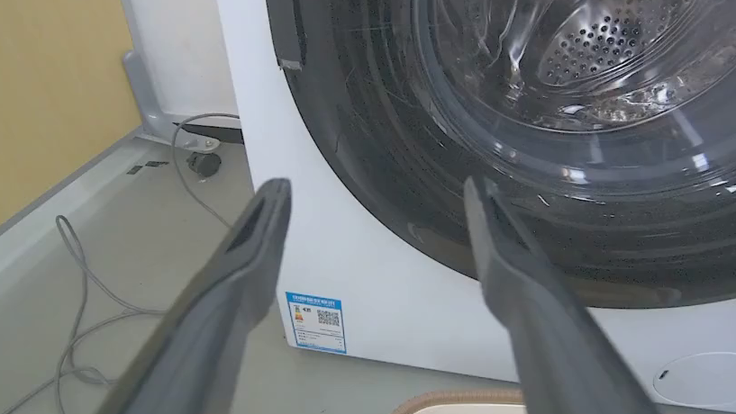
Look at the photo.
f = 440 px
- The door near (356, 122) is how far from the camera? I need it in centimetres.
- The estimated depth of the door near (356, 122) from the camera is 33.7 cm.
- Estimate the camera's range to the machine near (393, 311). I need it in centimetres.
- The distance between the lens and the machine near (393, 311) is 51.2 cm.
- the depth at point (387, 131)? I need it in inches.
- The z-distance from the camera to point (387, 131) is 13.6 in.
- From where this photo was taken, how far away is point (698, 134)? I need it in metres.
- The camera sees point (698, 134) at a depth of 0.340 m.
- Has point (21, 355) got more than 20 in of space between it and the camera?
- Yes.
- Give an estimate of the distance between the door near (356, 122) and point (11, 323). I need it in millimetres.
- The door near (356, 122) and point (11, 323) are 708 mm apart.
